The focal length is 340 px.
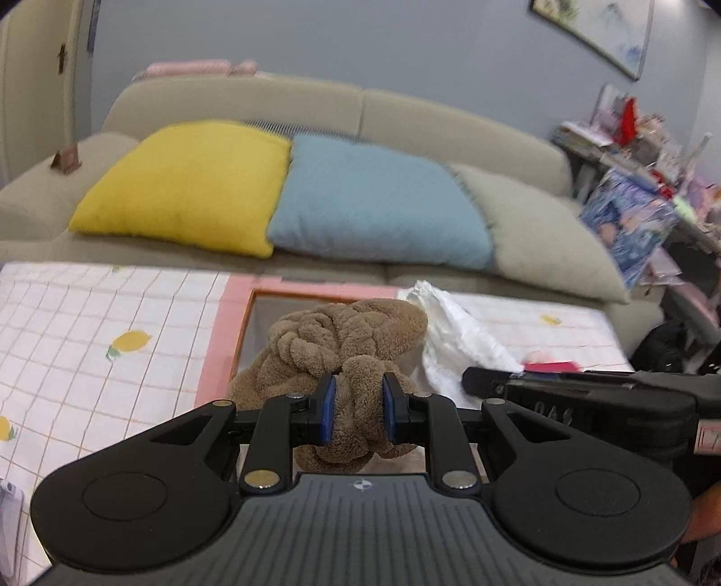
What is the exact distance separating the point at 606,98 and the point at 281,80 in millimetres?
1552

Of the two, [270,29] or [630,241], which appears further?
[270,29]

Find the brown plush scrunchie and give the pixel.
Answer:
(343, 352)

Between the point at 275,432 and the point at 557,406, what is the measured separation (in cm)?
10.3

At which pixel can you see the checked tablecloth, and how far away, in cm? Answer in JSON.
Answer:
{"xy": [90, 325], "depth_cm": 34.4}

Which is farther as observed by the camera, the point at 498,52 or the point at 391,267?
the point at 498,52

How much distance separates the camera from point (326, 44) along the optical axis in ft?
3.31

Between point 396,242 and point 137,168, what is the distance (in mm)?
522

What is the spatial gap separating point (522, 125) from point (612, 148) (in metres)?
0.44

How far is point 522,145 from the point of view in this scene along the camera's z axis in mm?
1177

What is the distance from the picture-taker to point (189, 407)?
30.7cm

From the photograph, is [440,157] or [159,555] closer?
[159,555]

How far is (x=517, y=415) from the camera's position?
0.278 feet

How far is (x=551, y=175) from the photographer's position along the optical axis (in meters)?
1.22

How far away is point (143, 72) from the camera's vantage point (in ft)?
2.94

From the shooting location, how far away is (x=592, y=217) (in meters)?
0.87

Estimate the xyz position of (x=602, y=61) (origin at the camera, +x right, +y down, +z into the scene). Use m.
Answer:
(1.201, -1.200, 1.018)

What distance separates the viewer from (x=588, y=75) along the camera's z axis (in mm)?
1085

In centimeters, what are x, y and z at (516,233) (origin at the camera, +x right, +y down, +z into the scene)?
(31.1, -13.7, 61.8)
